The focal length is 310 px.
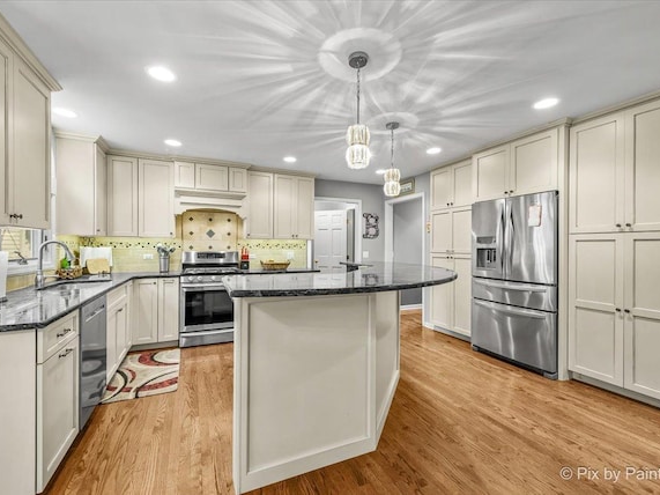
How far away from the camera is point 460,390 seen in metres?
2.83

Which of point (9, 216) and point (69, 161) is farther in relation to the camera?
point (69, 161)

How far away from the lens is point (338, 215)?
629cm

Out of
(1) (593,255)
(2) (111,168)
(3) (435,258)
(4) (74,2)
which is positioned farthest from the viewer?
(3) (435,258)

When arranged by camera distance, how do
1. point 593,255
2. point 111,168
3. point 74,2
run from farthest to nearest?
point 111,168
point 593,255
point 74,2

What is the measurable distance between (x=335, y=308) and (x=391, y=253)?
4.40 metres

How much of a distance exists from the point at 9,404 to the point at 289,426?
1363mm

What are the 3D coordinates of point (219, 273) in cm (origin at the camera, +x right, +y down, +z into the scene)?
(-156, 36, 426)

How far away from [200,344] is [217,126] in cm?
270

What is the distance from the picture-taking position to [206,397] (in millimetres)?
2649

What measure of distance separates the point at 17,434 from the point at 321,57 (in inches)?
105

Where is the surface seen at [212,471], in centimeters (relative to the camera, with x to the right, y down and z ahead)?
(-69, 131, 177)

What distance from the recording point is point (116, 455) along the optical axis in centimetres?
189

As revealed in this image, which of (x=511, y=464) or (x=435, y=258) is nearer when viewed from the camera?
(x=511, y=464)

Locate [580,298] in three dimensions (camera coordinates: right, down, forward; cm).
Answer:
(243, 50, 302)

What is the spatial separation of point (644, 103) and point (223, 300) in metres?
4.70

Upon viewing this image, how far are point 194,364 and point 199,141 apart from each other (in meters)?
2.57

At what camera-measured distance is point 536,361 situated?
321cm

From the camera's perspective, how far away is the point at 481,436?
214 centimetres

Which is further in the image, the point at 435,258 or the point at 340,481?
the point at 435,258

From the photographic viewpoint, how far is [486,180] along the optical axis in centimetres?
385

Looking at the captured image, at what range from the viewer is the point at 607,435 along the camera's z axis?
219 centimetres

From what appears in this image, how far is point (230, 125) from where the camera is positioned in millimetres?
3122
